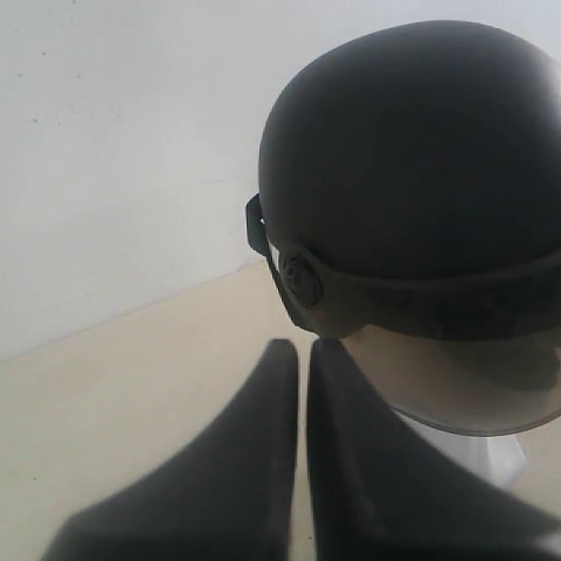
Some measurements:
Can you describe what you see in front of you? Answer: A dark helmet with a clear visor fills the right side of the view, with something pale partly visible beneath it. My two dark gripper fingers reach in from the bottom, close together. Behind them are a plain light-coloured surface and a whitish wall.
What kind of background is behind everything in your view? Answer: A plain whitish wall.
Do you need to move left to be aligned with the helmet at (x=436, y=164)? Answer: no
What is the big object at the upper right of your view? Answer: It is a dark helmet with a visor.
Please tell me the depth of the helmet at (x=436, y=164) as seen from the camera. (in metres) Leave out the unit. Answer: 0.237
